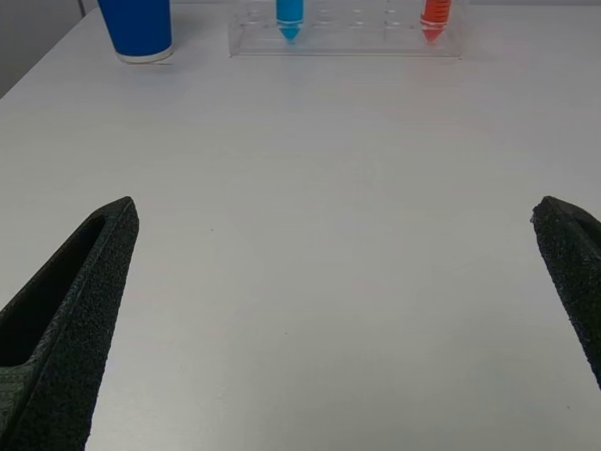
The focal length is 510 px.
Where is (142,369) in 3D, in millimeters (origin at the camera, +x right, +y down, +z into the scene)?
(-77, 70, 244)

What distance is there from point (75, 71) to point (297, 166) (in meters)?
0.28

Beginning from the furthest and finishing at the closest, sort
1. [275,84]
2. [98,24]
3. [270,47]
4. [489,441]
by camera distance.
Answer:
[98,24] > [270,47] > [275,84] > [489,441]

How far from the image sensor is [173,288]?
0.930 feet

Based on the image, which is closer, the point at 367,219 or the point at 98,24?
the point at 367,219

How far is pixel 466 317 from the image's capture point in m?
0.27

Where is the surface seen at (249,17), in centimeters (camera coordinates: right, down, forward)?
(-5.6, -23.0, 55.7)

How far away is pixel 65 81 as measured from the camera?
1.590 ft

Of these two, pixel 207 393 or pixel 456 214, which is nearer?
pixel 207 393

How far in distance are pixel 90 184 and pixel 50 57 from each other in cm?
25.6

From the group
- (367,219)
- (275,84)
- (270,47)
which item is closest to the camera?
(367,219)

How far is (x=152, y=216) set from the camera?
329 mm

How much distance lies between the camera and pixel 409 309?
0.27m

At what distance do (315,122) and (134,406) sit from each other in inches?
10.66

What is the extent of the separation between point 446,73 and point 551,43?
6.15 inches

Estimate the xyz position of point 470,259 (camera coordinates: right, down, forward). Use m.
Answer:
(0.101, 0.020, 0.300)

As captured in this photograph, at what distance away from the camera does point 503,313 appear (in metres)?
0.27

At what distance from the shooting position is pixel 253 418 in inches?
8.87

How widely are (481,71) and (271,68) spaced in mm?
208

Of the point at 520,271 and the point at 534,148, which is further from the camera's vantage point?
the point at 534,148

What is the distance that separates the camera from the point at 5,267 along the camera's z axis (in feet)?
0.97

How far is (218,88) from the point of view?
47.1cm

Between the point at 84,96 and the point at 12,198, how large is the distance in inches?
6.04
